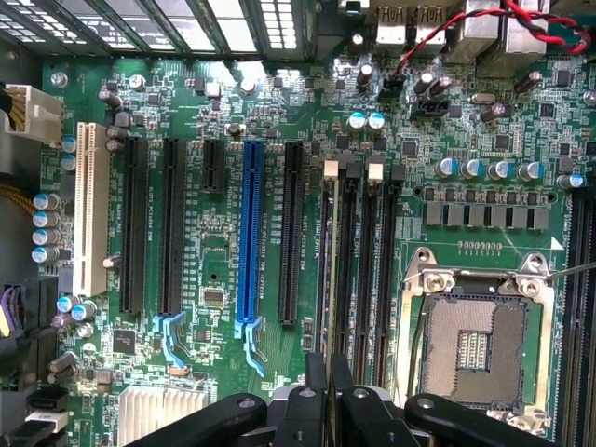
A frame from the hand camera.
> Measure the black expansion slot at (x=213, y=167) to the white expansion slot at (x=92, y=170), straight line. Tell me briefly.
Around 5.9 centimeters, point to point.
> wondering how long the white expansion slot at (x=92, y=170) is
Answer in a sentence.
It's 8.5 centimeters long.
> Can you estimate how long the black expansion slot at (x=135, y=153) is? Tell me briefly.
Somewhere around 8.9 centimeters.
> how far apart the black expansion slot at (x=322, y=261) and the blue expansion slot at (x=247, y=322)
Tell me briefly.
Approximately 4.9 centimeters.
